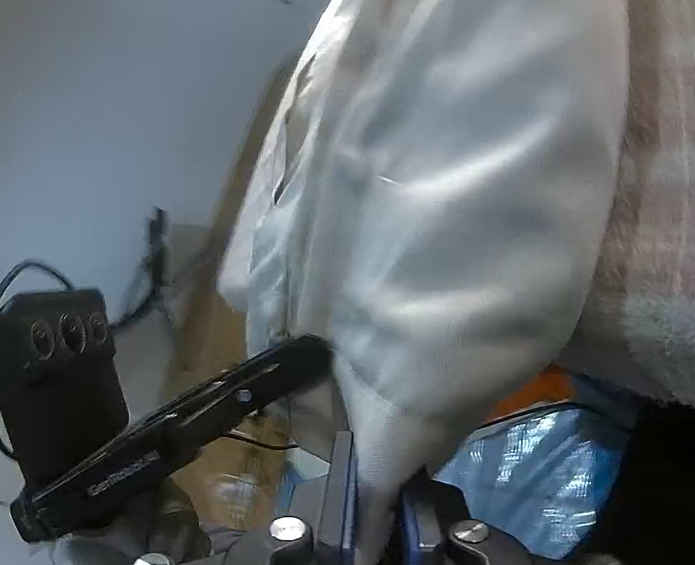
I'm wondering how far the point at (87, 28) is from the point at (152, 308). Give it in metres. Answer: Approximately 1.70 meters
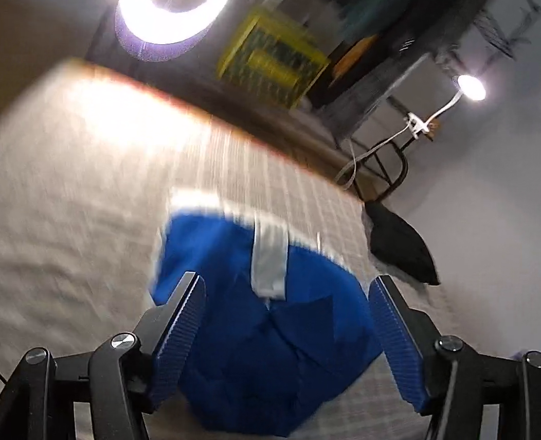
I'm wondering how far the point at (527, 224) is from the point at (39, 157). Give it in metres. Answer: Approximately 1.70 meters
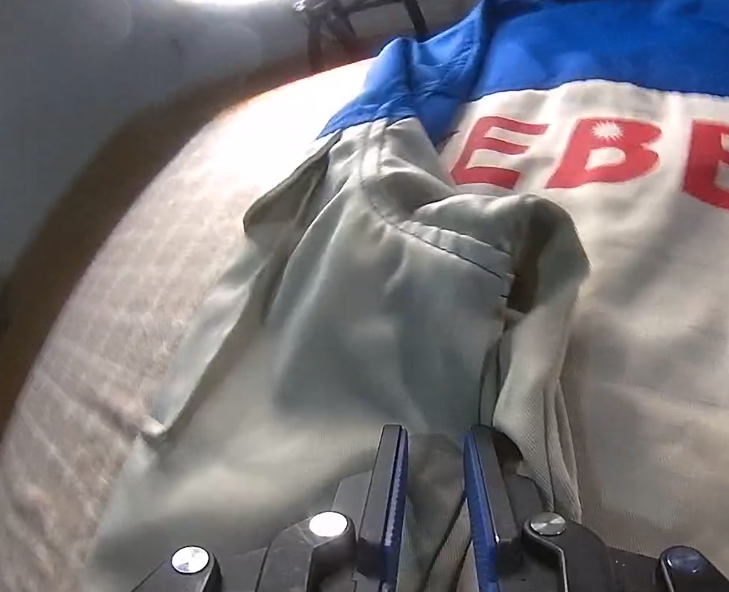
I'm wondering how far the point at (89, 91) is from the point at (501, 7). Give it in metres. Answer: Approximately 2.63 meters
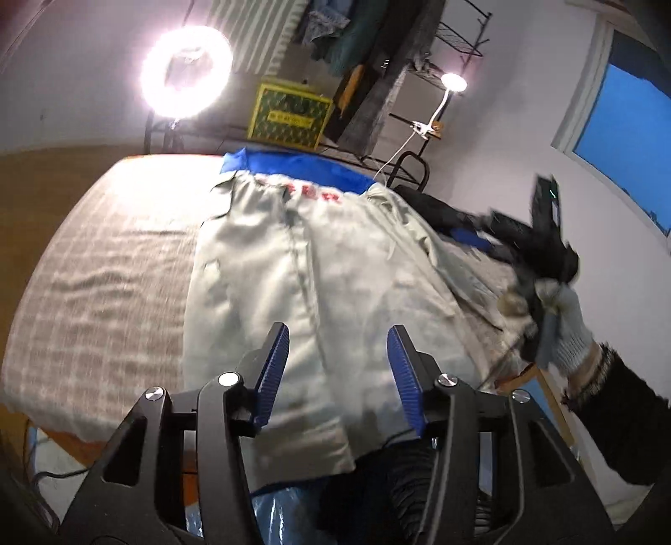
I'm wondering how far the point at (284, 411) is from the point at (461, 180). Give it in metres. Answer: Approximately 1.76 meters
